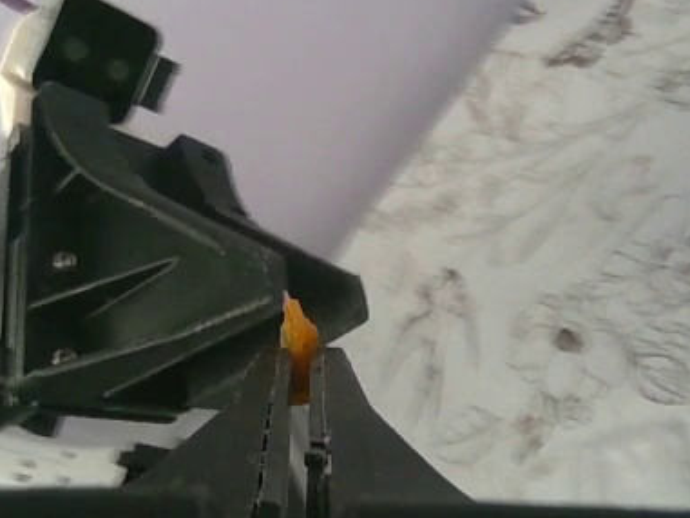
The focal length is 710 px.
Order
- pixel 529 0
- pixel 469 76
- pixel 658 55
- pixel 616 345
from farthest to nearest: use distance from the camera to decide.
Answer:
pixel 469 76 > pixel 529 0 > pixel 658 55 > pixel 616 345

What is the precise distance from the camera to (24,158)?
0.723ft

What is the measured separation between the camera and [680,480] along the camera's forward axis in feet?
1.131

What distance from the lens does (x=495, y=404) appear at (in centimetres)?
46.7

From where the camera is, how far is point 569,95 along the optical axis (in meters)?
0.585

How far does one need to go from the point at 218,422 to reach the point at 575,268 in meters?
0.415

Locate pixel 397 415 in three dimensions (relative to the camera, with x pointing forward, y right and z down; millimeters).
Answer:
(537, 39, 119)

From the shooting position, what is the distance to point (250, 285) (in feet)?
0.522

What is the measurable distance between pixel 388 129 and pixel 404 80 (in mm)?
55

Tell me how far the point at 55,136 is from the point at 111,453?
0.326 meters

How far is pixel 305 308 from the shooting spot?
18.6cm

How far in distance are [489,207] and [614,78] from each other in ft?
0.437

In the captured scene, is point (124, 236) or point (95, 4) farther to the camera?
point (95, 4)

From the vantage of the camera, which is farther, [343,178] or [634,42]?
[343,178]

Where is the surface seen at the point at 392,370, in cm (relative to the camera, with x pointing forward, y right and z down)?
(57.5, 3.7, 9.0)

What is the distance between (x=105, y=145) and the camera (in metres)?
0.218

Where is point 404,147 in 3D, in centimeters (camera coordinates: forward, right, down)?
(80.7, 6.6, -12.4)

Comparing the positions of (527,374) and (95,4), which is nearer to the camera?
(95,4)

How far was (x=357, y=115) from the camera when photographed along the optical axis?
0.780 m

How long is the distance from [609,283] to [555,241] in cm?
6.6

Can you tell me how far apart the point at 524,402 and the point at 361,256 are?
0.296 meters

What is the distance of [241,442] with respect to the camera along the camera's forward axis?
0.297 ft

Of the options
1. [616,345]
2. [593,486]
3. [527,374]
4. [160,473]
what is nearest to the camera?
[160,473]
